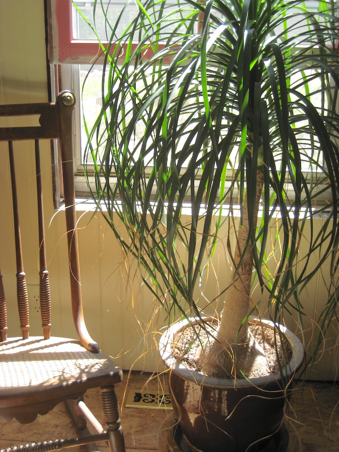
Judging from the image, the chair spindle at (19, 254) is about 0.50 m long.
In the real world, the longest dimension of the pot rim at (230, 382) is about 0.34 m.
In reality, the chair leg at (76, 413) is 0.03 m wide.
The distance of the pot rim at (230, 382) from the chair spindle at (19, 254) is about 0.62 m.
